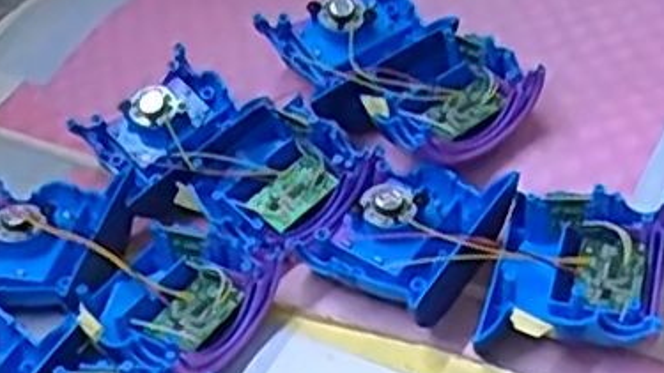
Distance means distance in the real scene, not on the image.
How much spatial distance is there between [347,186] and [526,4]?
19.5cm

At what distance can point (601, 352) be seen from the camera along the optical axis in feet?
1.461

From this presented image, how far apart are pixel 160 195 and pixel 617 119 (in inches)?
9.69

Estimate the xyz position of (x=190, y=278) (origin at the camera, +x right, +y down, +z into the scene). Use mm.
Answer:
(-69, 45, 499)

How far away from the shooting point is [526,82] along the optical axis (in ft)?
1.725

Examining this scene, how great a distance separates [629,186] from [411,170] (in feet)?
0.374

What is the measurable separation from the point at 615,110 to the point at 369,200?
0.502 ft

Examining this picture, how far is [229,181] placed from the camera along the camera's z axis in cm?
54.7

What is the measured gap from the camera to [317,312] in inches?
19.54

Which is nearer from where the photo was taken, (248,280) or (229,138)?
(248,280)

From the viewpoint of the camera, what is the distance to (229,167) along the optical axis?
21.62 inches

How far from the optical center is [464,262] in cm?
46.6

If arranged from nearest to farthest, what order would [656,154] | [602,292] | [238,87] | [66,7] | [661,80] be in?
[602,292] → [656,154] → [661,80] → [238,87] → [66,7]

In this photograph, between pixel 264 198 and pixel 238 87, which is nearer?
pixel 264 198

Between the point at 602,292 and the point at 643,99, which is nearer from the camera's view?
the point at 602,292

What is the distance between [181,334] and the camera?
46.9cm

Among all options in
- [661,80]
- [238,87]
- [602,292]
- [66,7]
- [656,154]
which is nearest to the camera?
[602,292]

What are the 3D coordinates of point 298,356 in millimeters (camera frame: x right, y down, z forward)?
(-16, 80, 479)

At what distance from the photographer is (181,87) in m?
0.599

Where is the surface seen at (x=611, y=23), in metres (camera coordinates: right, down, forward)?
(0.171, -0.099, 0.618)

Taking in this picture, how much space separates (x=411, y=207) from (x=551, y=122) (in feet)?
0.351

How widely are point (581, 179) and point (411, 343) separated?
0.451 feet

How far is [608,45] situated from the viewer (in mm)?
603
